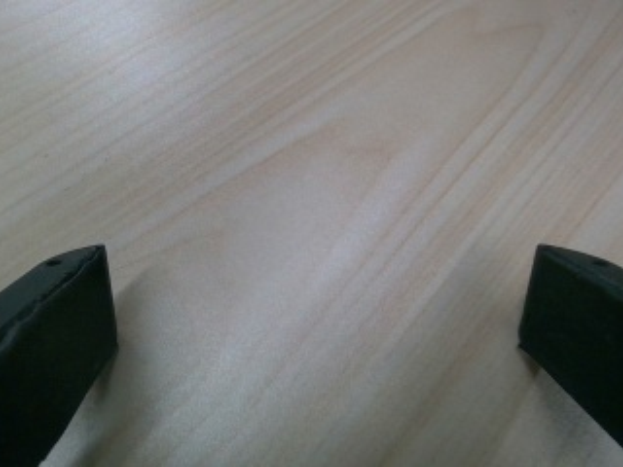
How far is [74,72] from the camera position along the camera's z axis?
0.433 feet

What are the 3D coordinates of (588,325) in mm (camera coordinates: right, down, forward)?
(44, 15, 72)

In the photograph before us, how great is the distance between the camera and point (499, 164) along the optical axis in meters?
0.128

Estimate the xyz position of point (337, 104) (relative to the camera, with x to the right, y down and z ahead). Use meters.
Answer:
(0.008, -0.041, 0.134)

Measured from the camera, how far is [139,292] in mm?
101

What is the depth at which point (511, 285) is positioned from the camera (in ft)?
0.364

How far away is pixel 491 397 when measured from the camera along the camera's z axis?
9.8cm

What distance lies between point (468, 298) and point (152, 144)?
0.096 m

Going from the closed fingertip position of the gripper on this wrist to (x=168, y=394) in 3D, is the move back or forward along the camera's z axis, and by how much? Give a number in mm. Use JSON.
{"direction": "back", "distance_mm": 22}

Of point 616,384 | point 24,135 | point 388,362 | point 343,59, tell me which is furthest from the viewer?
point 343,59

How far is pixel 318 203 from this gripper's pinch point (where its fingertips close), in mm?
16

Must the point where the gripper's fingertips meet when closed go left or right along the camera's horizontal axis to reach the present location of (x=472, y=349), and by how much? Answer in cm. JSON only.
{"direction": "right", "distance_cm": 3.8}

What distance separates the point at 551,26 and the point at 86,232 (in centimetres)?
17.0

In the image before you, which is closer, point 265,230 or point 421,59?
point 265,230

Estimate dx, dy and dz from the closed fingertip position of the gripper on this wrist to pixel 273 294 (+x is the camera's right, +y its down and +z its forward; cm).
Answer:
(-0.9, 0.8, -1.0)

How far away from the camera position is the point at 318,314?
103mm

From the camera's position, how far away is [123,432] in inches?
3.44

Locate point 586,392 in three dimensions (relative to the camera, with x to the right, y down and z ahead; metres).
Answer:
(0.045, 0.026, 0.073)

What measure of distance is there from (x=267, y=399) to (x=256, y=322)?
0.058 ft

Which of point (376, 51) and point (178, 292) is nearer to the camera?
point (178, 292)

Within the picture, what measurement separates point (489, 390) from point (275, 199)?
69 millimetres

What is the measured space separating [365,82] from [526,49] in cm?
5.9

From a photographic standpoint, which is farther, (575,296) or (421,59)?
(421,59)

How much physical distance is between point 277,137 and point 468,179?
0.056 metres

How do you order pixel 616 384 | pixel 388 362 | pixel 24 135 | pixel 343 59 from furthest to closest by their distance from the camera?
1. pixel 343 59
2. pixel 24 135
3. pixel 388 362
4. pixel 616 384

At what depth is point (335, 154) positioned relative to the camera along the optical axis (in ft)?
0.409

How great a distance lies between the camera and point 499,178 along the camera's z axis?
0.412ft
